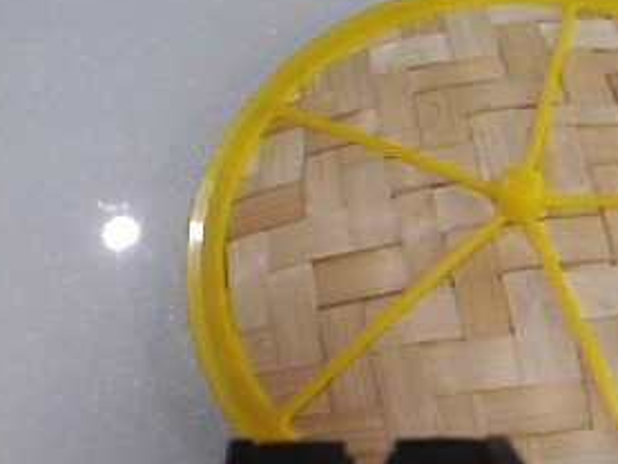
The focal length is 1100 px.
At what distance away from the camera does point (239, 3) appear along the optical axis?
44.5cm

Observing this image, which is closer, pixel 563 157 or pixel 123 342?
pixel 563 157

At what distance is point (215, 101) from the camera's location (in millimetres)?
424

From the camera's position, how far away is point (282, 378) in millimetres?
342

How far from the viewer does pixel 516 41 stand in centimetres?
38.7

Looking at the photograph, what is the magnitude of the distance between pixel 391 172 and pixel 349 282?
0.041m

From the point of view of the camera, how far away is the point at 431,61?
0.387 metres

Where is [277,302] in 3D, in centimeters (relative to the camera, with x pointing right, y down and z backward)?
(-1.0, 2.3, -35.3)

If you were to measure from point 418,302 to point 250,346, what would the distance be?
0.056 m

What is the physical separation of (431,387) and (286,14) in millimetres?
181

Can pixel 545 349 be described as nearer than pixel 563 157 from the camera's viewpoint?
Yes

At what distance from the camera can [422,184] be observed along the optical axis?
1.161 feet

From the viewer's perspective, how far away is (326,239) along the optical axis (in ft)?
1.167

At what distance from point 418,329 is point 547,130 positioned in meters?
0.081

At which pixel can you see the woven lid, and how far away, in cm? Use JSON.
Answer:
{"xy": [534, 253], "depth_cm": 33.4}

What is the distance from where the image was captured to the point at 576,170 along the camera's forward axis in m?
0.347

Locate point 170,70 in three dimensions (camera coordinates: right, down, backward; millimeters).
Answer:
(-54, -63, -433)

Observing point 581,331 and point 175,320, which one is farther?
point 175,320
